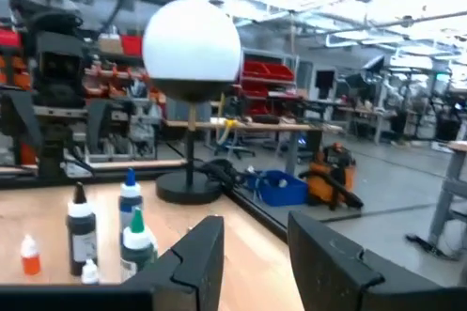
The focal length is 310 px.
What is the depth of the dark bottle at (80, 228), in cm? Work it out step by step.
Actual span ≈ 3.2 cm
Opposite edges: (68, 229), (95, 228)
Span in pixels = √((95 - 68)² + (229 - 228)²) = 27 px
Depth = focal length × actual span / span in pixels = 310 × 3.2 / 27 = 36.7 cm
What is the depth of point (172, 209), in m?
0.63
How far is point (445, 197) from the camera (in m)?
2.27
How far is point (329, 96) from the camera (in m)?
5.01
